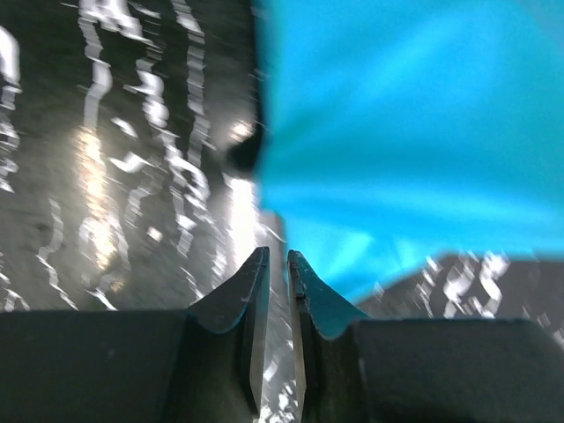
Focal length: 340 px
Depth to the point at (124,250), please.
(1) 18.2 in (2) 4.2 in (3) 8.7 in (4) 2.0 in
(3)
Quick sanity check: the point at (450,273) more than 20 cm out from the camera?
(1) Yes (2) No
(1)
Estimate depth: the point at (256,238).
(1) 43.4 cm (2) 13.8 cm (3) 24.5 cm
(3)
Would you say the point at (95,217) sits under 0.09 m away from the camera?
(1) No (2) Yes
(1)
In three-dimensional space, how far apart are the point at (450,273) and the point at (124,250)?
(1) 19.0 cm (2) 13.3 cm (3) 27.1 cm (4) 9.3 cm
(3)
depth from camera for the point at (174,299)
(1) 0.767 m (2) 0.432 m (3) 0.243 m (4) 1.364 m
(3)
